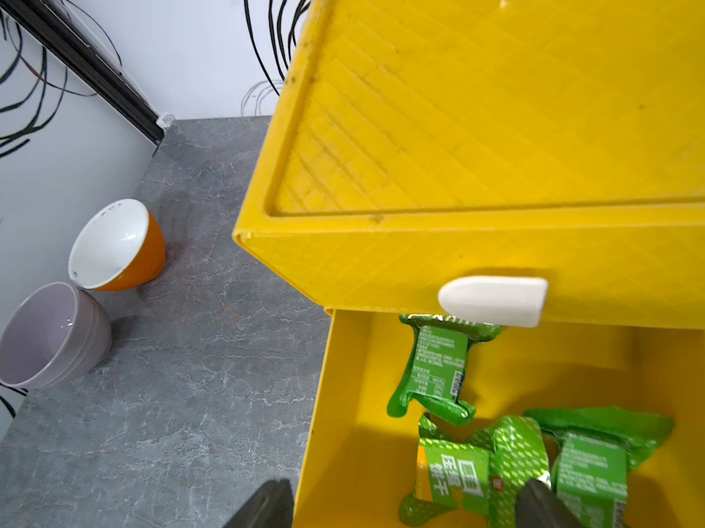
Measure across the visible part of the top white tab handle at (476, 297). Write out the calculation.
Physical span ≈ 3.7 cm
Endpoints: (439, 295), (543, 303)
Apparent span = √((543 - 439)² + (303 - 295)²) = 104 px
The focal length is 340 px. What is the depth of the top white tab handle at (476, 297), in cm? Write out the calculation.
Depth = focal length · physical span / apparent span = 340 · 3.7 / 104 = 12.1 cm
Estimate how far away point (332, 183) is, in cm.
12.2
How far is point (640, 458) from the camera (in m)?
0.18
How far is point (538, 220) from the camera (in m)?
0.10
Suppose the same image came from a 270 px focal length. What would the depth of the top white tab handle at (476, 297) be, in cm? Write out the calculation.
Depth = focal length · physical span / apparent span = 270 · 3.7 / 104 = 9.6 cm
